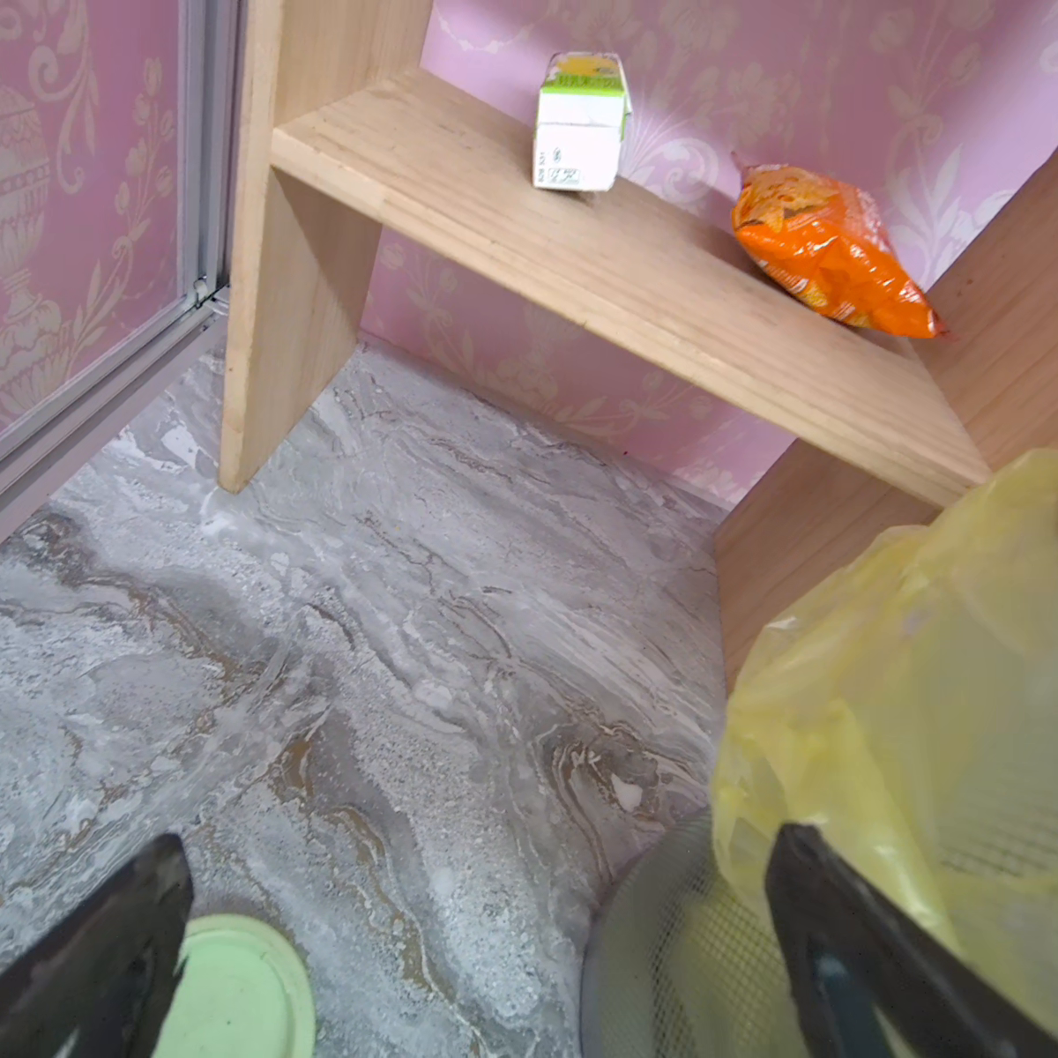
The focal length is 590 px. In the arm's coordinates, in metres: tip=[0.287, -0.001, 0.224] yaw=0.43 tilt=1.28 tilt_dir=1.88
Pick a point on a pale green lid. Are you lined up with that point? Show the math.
Pale green lid: pixel (244, 994)
Spot straight below the gripper: (284, 1036)
Error right in the image ≈ -0.019 m
Error up in the image ≈ 0.012 m
Image right, in the arm's axes = (cos(yaw), sin(yaw)) = (cos(0.43), sin(0.43)) = (0.909, 0.417)
Image up, in the arm's axes = (-sin(yaw), cos(yaw)) = (-0.417, 0.909)
Move = error right * image right + error up * image up = -0.019 * (0.909, 0.417) + 0.012 * (-0.417, 0.909) = (-0.022, 0.003) m
Goal = tip + move = (0.287, -0.001) + (-0.022, 0.003) = (0.265, 0.002) m
Length of the move = sqrt((-0.022)^2 + 0.003^2) = 0.022 m
Lined up (within 0.02 m)? 0.022 >= 0.02, so no
